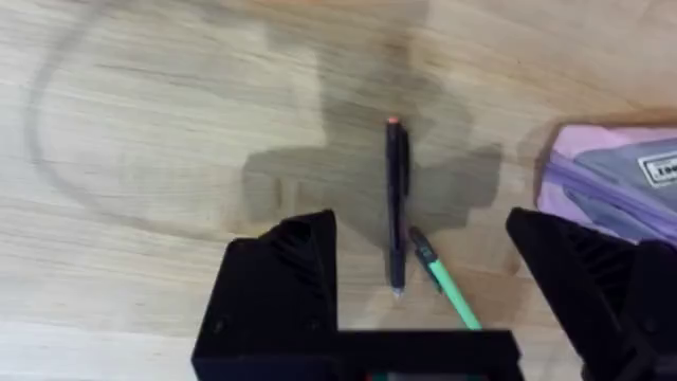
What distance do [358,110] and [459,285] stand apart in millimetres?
170

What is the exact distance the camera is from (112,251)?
261mm

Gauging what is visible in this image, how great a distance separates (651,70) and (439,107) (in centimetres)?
16.7

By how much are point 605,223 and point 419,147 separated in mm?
135

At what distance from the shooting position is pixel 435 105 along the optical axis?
266mm

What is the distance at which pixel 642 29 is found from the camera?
0.901 feet

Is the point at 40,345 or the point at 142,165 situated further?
the point at 40,345

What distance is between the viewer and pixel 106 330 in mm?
278

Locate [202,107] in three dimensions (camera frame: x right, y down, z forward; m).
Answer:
(-0.083, -0.054, 0.241)

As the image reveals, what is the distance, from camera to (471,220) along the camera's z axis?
0.989ft

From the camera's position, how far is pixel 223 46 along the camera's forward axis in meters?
0.232

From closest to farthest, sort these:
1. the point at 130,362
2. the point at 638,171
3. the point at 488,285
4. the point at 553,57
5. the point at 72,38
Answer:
the point at 72,38 < the point at 638,171 < the point at 553,57 < the point at 130,362 < the point at 488,285

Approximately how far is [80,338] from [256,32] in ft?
0.809

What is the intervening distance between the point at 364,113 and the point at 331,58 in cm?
4.1

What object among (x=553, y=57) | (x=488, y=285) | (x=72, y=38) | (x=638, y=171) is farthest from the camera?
(x=488, y=285)

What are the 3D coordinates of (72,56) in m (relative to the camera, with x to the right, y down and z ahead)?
(-0.150, -0.079, 0.220)

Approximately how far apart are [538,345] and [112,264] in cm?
36.6

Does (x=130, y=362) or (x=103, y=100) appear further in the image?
(x=130, y=362)

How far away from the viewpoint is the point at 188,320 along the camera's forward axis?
287mm

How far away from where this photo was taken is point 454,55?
0.258 m

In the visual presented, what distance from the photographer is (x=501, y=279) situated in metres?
0.326

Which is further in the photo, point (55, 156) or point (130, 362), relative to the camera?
point (130, 362)

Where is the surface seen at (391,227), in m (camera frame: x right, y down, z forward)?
(0.042, 0.024, 0.285)
